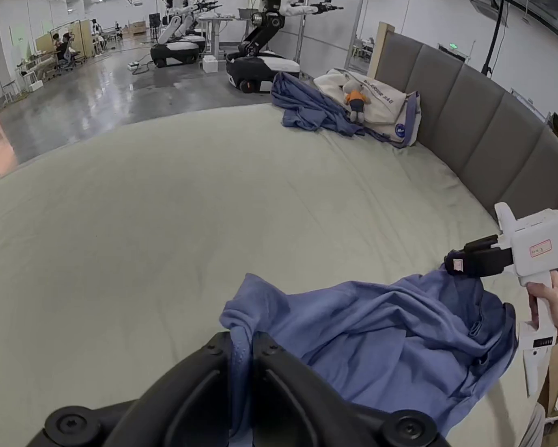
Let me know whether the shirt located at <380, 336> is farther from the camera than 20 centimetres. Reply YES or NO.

YES

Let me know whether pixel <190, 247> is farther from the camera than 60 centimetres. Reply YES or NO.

NO

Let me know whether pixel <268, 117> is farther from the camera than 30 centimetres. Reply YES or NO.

YES

